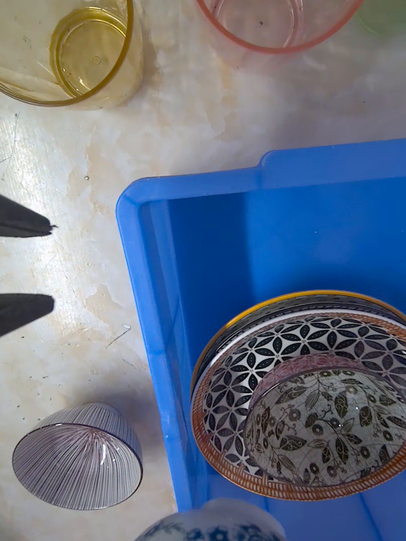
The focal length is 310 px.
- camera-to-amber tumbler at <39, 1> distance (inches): 8
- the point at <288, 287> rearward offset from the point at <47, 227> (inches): 7
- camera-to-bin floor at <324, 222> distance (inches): 10
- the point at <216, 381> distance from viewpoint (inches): 11
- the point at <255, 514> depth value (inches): 6
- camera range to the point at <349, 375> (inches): 10
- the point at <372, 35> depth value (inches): 9
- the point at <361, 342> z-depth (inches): 11
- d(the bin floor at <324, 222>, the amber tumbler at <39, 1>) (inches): 10
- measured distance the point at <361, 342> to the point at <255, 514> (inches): 6
